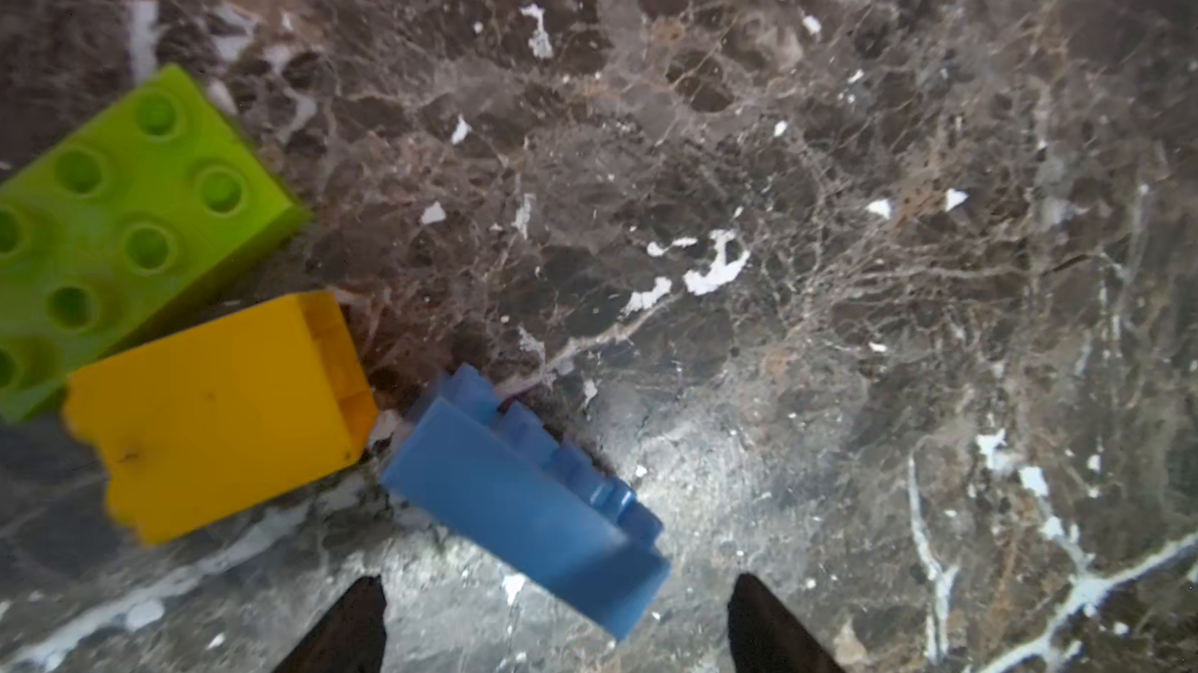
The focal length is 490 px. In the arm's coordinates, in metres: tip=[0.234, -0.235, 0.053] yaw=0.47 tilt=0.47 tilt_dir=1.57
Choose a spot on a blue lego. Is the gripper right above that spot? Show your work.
Blue lego: at (519, 490)
Where the gripper would land: (537, 579)
Error right in the image: about -0.004 m
Error up in the image: about 0.018 m
Image right, in the arm's axes = (cos(yaw), sin(yaw)) = (cos(0.47), sin(0.47)) = (0.892, 0.453)
Image up, in the arm's axes = (-sin(yaw), cos(yaw)) = (-0.453, 0.892)
Move = error right * image right + error up * image up = -0.004 * (0.892, 0.453) + 0.018 * (-0.453, 0.892) = (-0.012, 0.014) m
Goal = tip + move = (0.234, -0.235) + (-0.012, 0.014) = (0.222, -0.221) m
Length of the move = sqrt((-0.012)^2 + 0.014^2) = 0.018 m
Lined up (within 0.02 m)? 0.018 < 0.02, so yes
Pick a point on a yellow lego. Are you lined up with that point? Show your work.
Yellow lego: at (228, 412)
Where the gripper would land: (537, 579)
Error right in the image: about -0.056 m
Error up in the image: about 0.036 m
Image right, in the arm's axes = (cos(yaw), sin(yaw)) = (cos(0.47), sin(0.47)) = (0.892, 0.453)
Image up, in the arm's axes = (-sin(yaw), cos(yaw)) = (-0.453, 0.892)
Move = error right * image right + error up * image up = -0.056 * (0.892, 0.453) + 0.036 * (-0.453, 0.892) = (-0.066, 0.007) m
Goal = tip + move = (0.234, -0.235) + (-0.066, 0.007) = (0.168, -0.228) m
Length of the move = sqrt((-0.066)^2 + 0.007^2) = 0.066 m
Lined up (within 0.02 m)? 0.066 >= 0.02, so no
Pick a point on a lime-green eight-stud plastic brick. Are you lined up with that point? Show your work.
Lime-green eight-stud plastic brick: at (146, 208)
Where the gripper would land: (537, 579)
Error right in the image: about -0.073 m
Error up in the image: about 0.071 m
Image right, in the arm's axes = (cos(yaw), sin(yaw)) = (cos(0.47), sin(0.47)) = (0.892, 0.453)
Image up, in the arm's axes = (-sin(yaw), cos(yaw)) = (-0.453, 0.892)
Move = error right * image right + error up * image up = -0.073 * (0.892, 0.453) + 0.071 * (-0.453, 0.892) = (-0.097, 0.030) m
Goal = tip + move = (0.234, -0.235) + (-0.097, 0.030) = (0.137, -0.205) m
Length of the move = sqrt((-0.097)^2 + 0.030^2) = 0.102 m
Lined up (within 0.02 m)? 0.102 >= 0.02, so no
